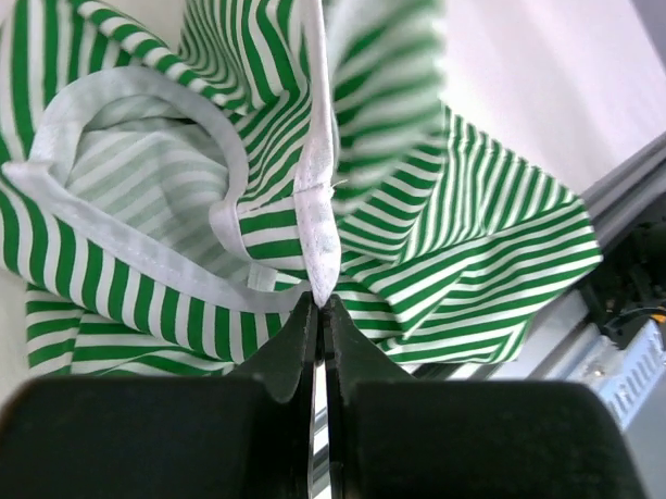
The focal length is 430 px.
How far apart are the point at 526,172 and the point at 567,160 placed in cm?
11.1

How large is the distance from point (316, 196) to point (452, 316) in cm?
14.6

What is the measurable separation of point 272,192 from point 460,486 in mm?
133

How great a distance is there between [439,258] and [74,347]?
180 millimetres

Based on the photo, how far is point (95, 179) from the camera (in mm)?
167

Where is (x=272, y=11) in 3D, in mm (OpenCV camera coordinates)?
(-22, -87, 155)

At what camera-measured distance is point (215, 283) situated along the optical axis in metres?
0.173

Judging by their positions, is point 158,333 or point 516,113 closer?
point 158,333

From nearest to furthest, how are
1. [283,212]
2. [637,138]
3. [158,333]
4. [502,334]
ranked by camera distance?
[283,212]
[158,333]
[502,334]
[637,138]

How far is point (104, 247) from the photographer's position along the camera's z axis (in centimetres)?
16.1

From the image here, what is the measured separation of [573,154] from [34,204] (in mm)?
391

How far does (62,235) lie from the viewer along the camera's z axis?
15.7cm

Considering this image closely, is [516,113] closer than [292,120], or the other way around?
[292,120]

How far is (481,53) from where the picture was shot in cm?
34.1

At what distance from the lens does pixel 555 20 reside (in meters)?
0.406

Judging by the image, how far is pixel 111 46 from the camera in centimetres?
17.1

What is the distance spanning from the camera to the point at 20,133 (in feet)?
0.508

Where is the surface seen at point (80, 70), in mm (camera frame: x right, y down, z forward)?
(-100, -71, 166)

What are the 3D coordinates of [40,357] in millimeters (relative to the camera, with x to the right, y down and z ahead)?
(-113, 42, 161)

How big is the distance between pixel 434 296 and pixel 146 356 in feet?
0.463

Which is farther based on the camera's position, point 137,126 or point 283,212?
point 137,126

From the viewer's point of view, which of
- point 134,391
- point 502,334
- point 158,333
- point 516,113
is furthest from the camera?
point 516,113

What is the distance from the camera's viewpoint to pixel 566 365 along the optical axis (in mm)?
304
